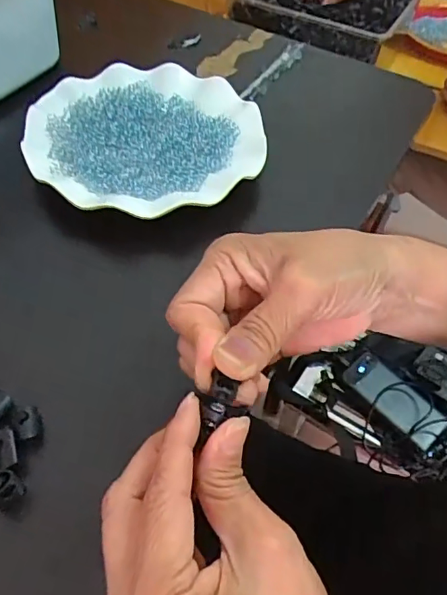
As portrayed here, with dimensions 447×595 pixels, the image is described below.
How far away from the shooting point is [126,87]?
440 mm

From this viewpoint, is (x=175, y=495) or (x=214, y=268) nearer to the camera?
(x=175, y=495)

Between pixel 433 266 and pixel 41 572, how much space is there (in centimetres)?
26.5

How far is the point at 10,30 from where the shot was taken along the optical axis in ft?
1.633

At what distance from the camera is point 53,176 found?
0.377 metres

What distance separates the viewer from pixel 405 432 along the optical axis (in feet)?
2.363

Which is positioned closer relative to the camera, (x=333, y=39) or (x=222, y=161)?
(x=222, y=161)

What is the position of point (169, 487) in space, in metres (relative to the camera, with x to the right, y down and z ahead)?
(-0.021, 0.072, 0.198)

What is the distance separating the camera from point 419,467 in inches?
27.01

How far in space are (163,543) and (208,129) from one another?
0.318m

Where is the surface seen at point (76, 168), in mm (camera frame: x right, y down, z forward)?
(-109, -96, 384)

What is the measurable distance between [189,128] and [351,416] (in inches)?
19.46

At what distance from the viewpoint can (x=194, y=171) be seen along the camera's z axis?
39.1 cm

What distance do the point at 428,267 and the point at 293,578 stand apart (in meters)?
0.169

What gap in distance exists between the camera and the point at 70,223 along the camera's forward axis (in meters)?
0.390

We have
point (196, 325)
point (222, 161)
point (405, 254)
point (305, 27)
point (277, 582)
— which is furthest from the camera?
point (305, 27)

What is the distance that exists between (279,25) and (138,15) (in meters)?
0.345

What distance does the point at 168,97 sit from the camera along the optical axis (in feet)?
1.431

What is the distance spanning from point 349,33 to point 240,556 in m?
0.794

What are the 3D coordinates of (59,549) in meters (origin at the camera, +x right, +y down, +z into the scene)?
(-0.090, 0.139, 0.288)

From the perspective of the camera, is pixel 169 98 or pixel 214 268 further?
pixel 169 98

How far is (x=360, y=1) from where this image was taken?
2.719 ft

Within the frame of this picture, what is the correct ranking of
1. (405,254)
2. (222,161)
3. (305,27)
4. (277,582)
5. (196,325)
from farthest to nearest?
(305,27)
(222,161)
(405,254)
(196,325)
(277,582)
